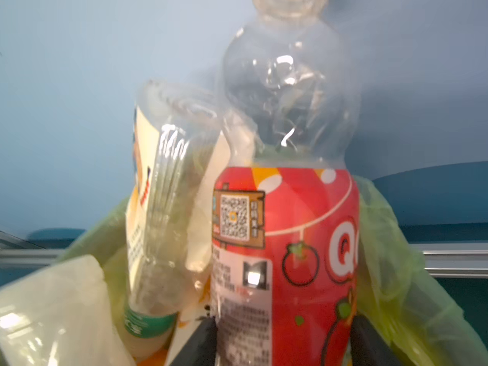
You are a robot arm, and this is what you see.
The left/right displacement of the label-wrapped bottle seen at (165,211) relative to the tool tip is 57 mm left.
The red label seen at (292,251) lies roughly 38 mm from the fingertips.
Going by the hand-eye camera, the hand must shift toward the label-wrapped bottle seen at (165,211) up.
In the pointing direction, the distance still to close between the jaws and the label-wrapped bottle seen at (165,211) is 49 mm.
